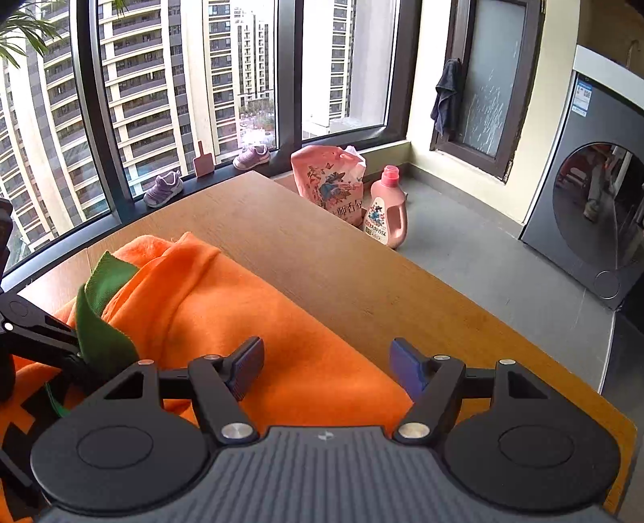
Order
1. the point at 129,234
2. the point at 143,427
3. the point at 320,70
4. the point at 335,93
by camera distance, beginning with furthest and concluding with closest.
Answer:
the point at 335,93, the point at 320,70, the point at 129,234, the point at 143,427

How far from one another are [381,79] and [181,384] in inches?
66.62

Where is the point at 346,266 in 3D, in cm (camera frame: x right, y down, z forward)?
(1.9, -0.5, 27.1)

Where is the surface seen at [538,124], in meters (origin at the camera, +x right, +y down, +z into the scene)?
(0.908, -0.629, 0.926)

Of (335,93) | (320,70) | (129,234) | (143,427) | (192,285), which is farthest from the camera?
(335,93)

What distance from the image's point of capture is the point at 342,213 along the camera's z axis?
109.3 cm

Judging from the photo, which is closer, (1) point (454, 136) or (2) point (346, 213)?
(2) point (346, 213)

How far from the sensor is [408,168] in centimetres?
158.1

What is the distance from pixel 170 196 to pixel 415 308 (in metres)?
0.907

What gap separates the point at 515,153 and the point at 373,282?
1298mm

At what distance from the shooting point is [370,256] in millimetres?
281

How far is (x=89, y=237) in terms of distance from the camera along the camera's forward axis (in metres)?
0.724

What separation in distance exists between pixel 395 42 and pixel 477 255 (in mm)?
1117

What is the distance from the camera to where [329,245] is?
29.2cm

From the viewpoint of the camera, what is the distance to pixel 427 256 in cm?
109.8

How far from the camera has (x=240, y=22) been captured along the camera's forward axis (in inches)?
29.50

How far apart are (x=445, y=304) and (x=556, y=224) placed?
1.195 meters

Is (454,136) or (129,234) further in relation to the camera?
(454,136)

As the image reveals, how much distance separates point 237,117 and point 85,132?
565mm

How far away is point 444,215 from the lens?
1.331 metres

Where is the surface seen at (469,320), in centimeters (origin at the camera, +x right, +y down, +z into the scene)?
(12.0, 3.9, 22.9)

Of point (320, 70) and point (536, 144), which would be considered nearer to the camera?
point (536, 144)

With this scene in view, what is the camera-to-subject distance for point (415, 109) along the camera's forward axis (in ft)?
4.483
